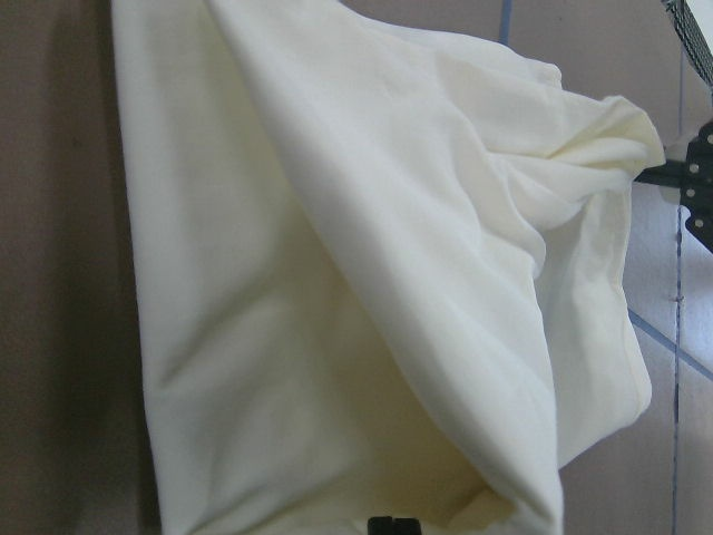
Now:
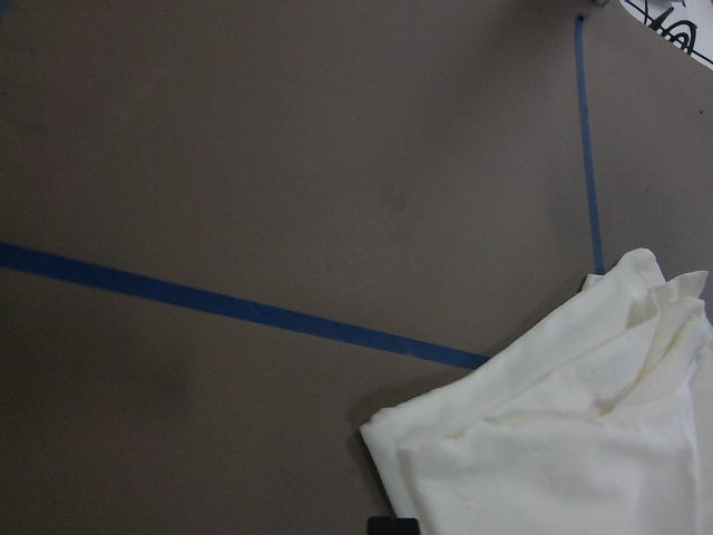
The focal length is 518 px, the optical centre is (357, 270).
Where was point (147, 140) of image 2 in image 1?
out of view
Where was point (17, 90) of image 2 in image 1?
out of view
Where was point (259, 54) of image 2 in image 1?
out of view
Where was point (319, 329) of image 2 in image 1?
out of view
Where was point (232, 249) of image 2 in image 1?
out of view
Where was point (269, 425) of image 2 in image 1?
out of view
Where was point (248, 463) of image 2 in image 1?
out of view
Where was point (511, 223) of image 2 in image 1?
out of view
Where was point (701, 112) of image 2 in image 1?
out of view
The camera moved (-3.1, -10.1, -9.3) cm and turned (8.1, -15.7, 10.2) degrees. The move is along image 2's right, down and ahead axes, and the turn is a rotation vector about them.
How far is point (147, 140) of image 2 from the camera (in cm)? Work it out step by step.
In image 1: out of view, so can't triangulate
Depth by eye ≈ 25.7 cm
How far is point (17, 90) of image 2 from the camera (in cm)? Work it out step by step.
In image 1: out of view, so can't triangulate
Depth by eye ≈ 23.5 cm
